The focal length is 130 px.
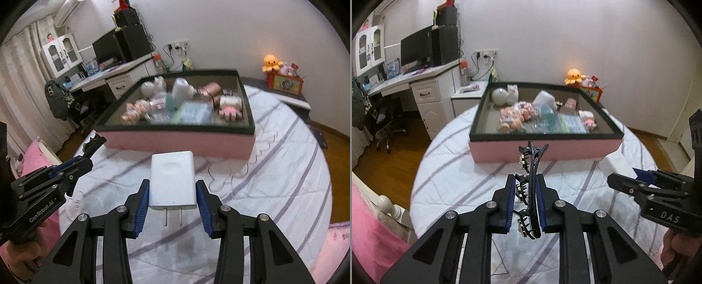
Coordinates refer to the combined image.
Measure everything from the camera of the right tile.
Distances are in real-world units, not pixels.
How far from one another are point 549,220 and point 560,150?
0.506 ft

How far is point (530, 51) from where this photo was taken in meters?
1.065

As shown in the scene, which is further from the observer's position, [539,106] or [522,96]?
[522,96]

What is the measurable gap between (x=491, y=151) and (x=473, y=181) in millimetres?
52

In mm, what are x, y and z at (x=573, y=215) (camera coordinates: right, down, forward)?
(28, 40, 64)

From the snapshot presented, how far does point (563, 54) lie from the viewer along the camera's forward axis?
106.4cm

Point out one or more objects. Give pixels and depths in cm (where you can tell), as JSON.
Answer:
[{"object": "long black hair clip", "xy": [530, 174]}, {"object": "charger", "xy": [614, 163], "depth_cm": 13.7}, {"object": "monitor", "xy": [415, 49]}]

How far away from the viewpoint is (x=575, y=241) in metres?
0.046

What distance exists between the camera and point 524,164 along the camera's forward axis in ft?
0.436

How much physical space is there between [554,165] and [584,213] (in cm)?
15.1

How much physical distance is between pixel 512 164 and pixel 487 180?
0.164 feet

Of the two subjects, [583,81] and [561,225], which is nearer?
[561,225]

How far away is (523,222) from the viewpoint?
95mm

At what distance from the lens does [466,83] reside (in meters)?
1.165

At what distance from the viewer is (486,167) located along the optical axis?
204 mm

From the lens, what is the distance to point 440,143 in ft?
0.762

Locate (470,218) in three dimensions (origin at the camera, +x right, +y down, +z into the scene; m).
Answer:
(-0.032, 0.045, 0.068)

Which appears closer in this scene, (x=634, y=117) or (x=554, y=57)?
(x=554, y=57)
